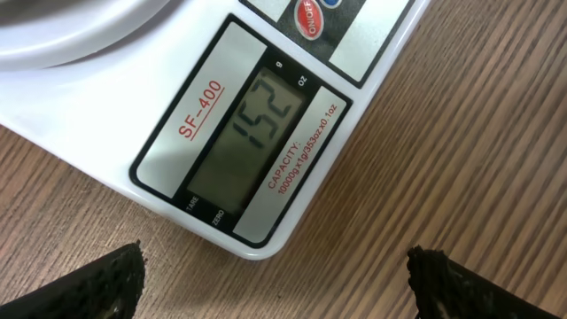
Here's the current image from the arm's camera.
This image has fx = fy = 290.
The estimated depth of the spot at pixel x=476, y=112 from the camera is 5.3 inches.
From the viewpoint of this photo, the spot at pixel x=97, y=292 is 2.9 inches away.
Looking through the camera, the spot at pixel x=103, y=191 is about 4.7 inches away.
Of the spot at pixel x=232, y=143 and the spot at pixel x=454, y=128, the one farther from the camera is the spot at pixel x=454, y=128.
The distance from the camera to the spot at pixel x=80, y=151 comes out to 3.7 inches.
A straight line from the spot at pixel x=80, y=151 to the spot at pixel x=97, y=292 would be 1.9 inches long.
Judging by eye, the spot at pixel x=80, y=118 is 3.7 inches from the camera.
